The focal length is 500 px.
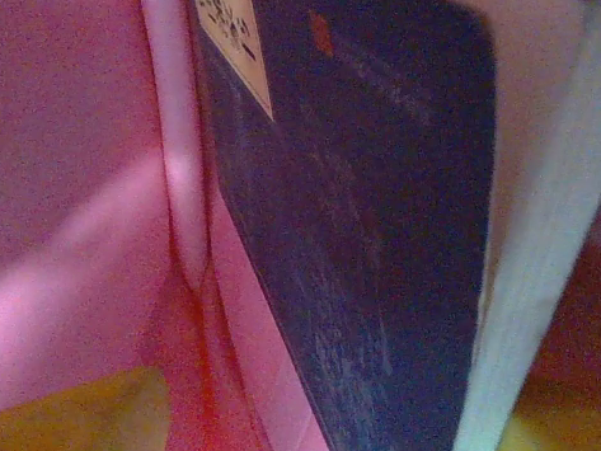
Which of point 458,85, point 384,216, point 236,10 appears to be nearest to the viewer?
point 458,85

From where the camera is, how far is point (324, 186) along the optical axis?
96 mm

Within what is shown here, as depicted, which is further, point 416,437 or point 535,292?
point 416,437

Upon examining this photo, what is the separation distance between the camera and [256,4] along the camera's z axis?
0.103 metres

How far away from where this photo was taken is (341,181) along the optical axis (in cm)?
8.8

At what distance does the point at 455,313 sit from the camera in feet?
0.213

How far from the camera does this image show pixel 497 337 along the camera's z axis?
6.0 centimetres

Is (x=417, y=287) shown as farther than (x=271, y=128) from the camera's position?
No

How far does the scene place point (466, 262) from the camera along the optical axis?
0.060 meters

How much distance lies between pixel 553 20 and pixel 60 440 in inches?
2.93

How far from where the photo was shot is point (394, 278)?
0.079 metres

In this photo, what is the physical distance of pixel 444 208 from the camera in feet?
0.200

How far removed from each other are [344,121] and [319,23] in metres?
0.016

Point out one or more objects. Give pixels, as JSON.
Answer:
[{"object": "book", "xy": [360, 239]}]

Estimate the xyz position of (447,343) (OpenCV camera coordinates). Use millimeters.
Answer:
(20, 16, 69)

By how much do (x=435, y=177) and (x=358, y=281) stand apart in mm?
36

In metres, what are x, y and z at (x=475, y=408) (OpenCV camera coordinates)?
(0.024, 0.025, 0.068)

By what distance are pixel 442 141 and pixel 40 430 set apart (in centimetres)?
6.7
